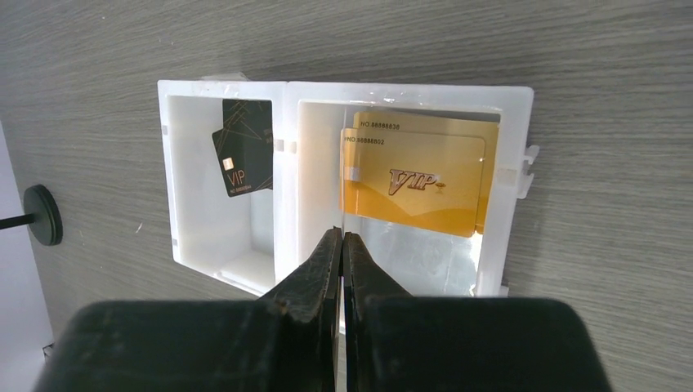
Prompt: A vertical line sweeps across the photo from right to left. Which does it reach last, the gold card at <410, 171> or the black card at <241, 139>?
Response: the black card

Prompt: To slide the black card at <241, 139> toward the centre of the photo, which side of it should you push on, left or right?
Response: left

